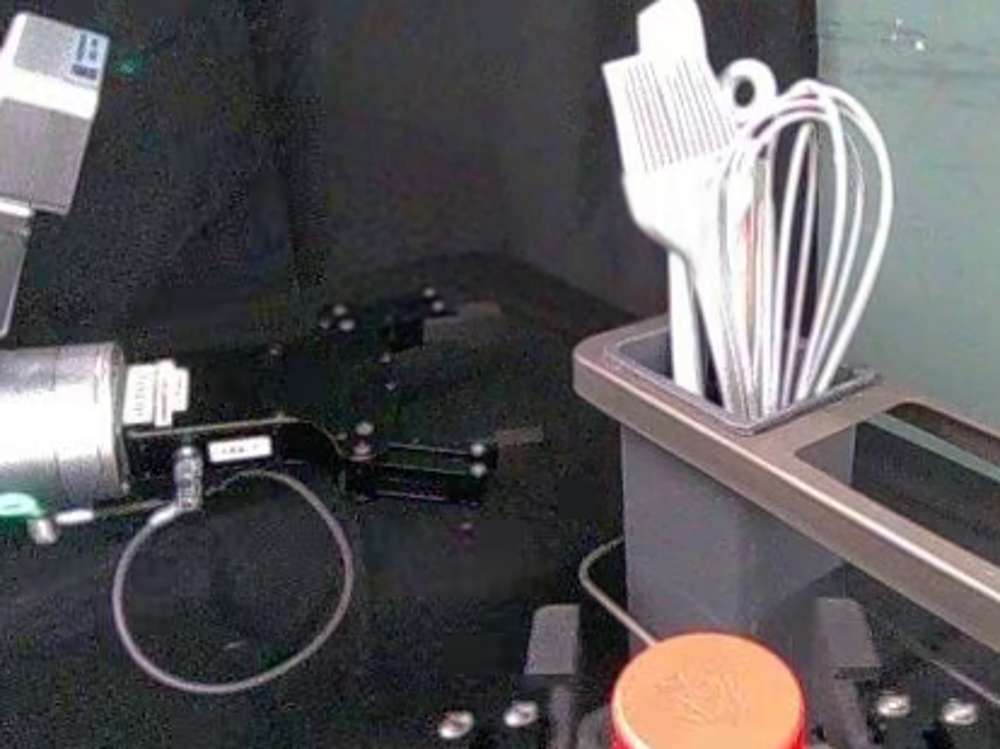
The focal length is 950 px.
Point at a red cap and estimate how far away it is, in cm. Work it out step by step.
Position in the image: (708, 704)
Opposite edges: (613, 741), (804, 729)
Apparent size = √((804 - 613)² + (741 - 729)²) = 191 px
Actual size ≈ 2.4 cm
Distance = focal length × actual size / apparent size = 950 × 2.4 / 191 = 11.9 cm
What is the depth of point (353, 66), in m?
0.772
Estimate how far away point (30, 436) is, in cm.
31.6
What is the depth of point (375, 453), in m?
0.350
